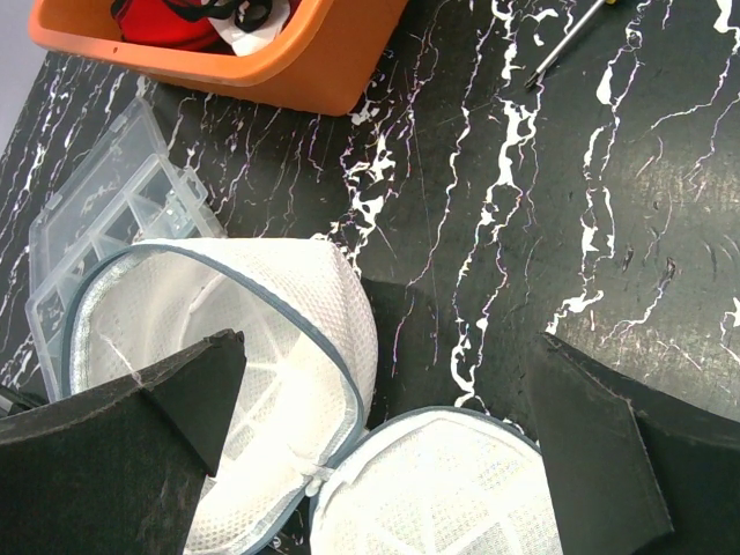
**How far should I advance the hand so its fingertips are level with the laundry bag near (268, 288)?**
The forward offset of the laundry bag near (268, 288) from the gripper's fingertips along the tool axis is 2.7 inches.

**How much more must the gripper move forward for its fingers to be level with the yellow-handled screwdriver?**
Projected onto the approach axis, the distance from the fingertips to the yellow-handled screwdriver comes to 9.3 inches.

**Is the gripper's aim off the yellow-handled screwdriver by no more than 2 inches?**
no

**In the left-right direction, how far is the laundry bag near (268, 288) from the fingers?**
The sideways correction needed to align the end effector with the laundry bag near (268, 288) is 2.3 inches left.

